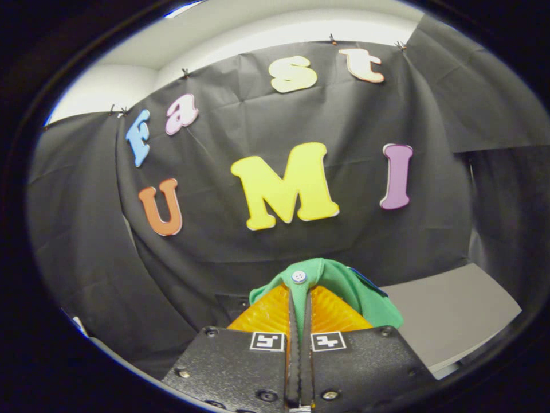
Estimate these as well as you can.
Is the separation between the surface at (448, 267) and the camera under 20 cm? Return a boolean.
False
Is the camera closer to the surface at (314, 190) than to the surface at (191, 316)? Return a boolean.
True
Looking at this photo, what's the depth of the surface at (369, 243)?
55.2 cm
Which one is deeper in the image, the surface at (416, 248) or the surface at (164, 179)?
The surface at (164, 179)
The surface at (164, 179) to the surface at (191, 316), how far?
91.8 cm
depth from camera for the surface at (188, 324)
81.5 cm
